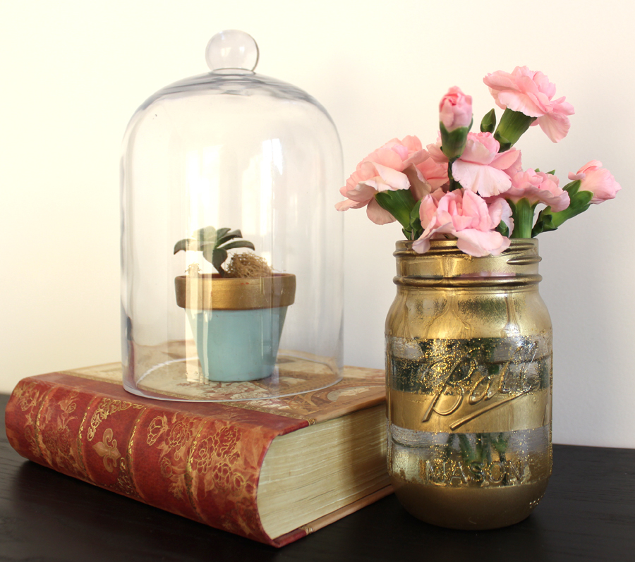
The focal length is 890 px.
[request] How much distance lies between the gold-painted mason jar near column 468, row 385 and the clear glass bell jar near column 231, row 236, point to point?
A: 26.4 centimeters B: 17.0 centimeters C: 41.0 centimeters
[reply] B
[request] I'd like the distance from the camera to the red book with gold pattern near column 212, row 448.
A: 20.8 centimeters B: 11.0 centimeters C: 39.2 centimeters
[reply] C
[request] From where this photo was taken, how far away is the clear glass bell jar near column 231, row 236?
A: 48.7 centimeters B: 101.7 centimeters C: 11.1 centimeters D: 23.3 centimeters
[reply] A
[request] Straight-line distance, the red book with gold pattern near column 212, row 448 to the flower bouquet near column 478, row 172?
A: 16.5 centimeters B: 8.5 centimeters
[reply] A
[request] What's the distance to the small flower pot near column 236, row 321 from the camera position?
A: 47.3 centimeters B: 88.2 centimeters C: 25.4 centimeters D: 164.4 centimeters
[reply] A
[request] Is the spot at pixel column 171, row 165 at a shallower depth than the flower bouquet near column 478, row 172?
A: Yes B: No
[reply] B
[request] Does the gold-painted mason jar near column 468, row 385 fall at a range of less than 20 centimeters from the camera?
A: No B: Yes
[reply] A
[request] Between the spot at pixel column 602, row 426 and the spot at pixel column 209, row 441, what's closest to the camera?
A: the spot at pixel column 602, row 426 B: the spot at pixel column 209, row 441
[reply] B
